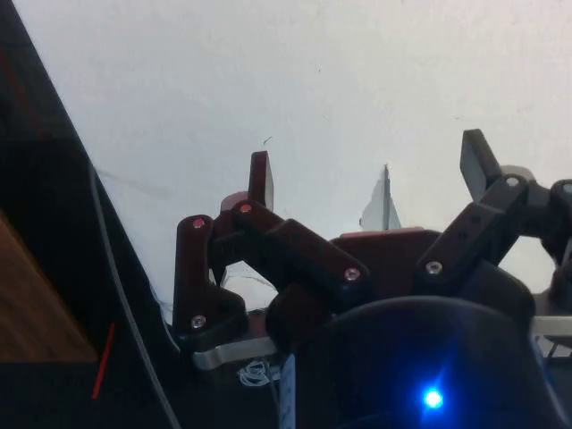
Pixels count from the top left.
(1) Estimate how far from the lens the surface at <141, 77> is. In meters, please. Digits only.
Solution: 0.611
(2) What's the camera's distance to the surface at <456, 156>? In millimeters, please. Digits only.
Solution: 679
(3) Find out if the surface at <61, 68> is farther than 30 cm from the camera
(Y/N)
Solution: Y
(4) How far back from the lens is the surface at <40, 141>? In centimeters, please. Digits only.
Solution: 149.8
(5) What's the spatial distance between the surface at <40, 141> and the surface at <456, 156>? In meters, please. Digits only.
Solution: 1.213
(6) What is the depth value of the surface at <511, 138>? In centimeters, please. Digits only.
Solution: 65.6
